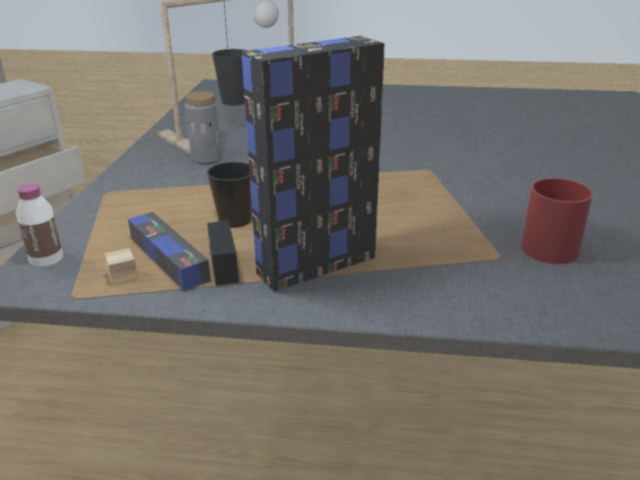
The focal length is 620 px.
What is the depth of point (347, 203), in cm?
88.9
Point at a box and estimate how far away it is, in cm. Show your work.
Position in the image: (170, 251)
Endpoints: (156, 263), (182, 237)
Size in pixels = √((182 − 156)² + (263 − 237)²) = 37 px
Actual size ≈ 5.5 cm
Distance from the camera = focal length × actual size ÷ size in pixels = 620 × 5.5 ÷ 37 = 92.2 cm
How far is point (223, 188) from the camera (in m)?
1.009
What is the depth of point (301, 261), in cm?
89.0
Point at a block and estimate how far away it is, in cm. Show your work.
Position in the image: (121, 266)
Endpoints: (117, 250), (125, 282)
Size in pixels = √((125 − 117)² + (282 − 250)²) = 33 px
Actual size ≈ 4.8 cm
Distance from the camera = focal length × actual size ÷ size in pixels = 620 × 4.8 ÷ 33 = 90.2 cm
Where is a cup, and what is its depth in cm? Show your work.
Position in the image: (231, 192)
Endpoints: (227, 162), (232, 227)
Size in pixels = √((232 − 227)² + (227 − 162)²) = 65 px
Actual size ≈ 11.3 cm
Distance from the camera = focal length × actual size ÷ size in pixels = 620 × 11.3 ÷ 65 = 107.8 cm
